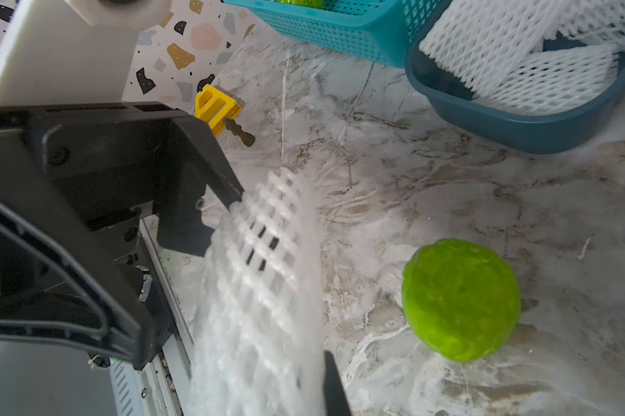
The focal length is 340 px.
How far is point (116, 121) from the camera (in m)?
0.138
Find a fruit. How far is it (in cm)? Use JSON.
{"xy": [459, 289], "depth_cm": 20.3}
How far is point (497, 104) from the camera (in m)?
0.282
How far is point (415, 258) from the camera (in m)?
0.236
